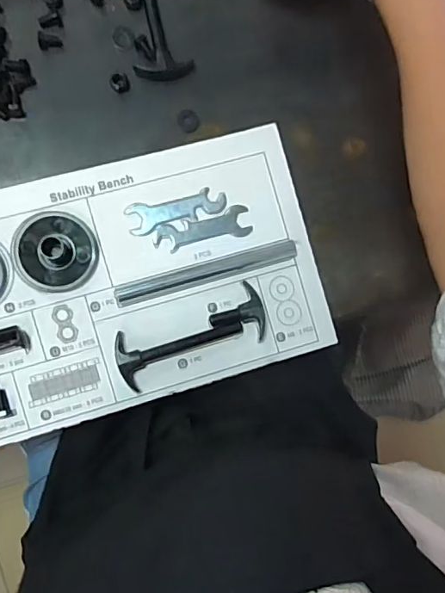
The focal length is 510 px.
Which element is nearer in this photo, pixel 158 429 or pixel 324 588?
pixel 324 588

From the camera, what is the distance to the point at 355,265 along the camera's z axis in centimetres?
51.5

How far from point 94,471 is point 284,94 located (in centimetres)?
42.6

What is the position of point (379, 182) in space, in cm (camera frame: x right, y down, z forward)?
(16.1, -11.6, 53.1)

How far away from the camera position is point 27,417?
457 millimetres

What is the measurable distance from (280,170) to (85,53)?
215mm

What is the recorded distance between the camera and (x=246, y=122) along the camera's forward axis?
51.0 cm

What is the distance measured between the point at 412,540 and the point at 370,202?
0.36 m

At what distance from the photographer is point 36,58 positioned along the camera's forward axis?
490mm

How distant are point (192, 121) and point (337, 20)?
190 mm

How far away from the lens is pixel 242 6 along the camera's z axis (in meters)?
0.52

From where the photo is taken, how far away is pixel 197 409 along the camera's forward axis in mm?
523

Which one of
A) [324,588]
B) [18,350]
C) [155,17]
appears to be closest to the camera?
[324,588]

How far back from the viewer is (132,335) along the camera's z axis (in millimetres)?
476

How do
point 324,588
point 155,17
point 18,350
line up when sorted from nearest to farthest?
point 324,588, point 18,350, point 155,17

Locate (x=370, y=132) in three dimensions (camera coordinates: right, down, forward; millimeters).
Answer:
(152, -167, 534)

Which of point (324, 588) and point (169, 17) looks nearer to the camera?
point (324, 588)

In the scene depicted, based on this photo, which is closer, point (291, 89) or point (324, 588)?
point (324, 588)

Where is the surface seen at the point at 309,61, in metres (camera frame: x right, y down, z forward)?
(0.087, -0.234, 0.526)

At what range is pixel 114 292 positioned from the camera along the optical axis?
0.48m

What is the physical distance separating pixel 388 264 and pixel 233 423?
226 millimetres

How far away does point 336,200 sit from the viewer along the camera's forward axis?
1.695 feet

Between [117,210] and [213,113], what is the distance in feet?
0.44
